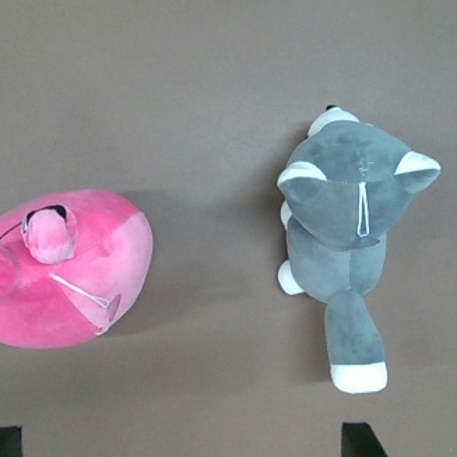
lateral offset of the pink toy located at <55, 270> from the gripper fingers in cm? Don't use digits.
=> Left twelve centimetres.
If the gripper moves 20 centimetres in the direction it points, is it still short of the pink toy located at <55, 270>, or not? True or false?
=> True.
